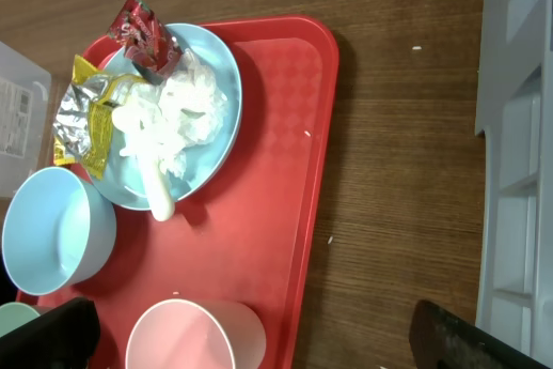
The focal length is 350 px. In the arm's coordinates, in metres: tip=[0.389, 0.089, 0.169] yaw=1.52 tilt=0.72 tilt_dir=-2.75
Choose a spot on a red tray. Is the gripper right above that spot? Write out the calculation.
Red tray: pixel (226, 252)
Going straight down, the gripper lands at: (336, 282)
Error right in the image ~ -0.091 m
Error up in the image ~ 0.022 m
Image right, in the arm's axes = (cos(yaw), sin(yaw)) = (cos(1.52), sin(1.52)) = (0.051, 0.999)
Image up, in the arm's axes = (-sin(yaw), cos(yaw)) = (-0.999, 0.051)
Move = error right * image right + error up * image up = -0.091 * (0.051, 0.999) + 0.022 * (-0.999, 0.051) = (-0.027, -0.090) m
New position = tip + move = (0.389, 0.089) + (-0.027, -0.090) = (0.362, -0.001) m
Distance to move = sqrt((-0.027)**2 + (-0.090)**2) = 0.094 m
Lined up (within 0.02 m)? 0.094 >= 0.02, so no
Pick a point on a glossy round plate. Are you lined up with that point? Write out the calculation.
Glossy round plate: pixel (120, 185)
Going straight down, the gripper lands at: (336, 282)
Error right in the image ~ -0.210 m
Error up in the image ~ 0.088 m
Image right, in the arm's axes = (cos(yaw), sin(yaw)) = (cos(1.52), sin(1.52)) = (0.051, 0.999)
Image up, in the arm's axes = (-sin(yaw), cos(yaw)) = (-0.999, 0.051)
Move = error right * image right + error up * image up = -0.210 * (0.051, 0.999) + 0.088 * (-0.999, 0.051) = (-0.099, -0.205) m
New position = tip + move = (0.389, 0.089) + (-0.099, -0.205) = (0.290, -0.116) m
Distance to move = sqrt((-0.099)**2 + (-0.205)**2) = 0.228 m
Lined up (within 0.02 m)? 0.228 >= 0.02, so no
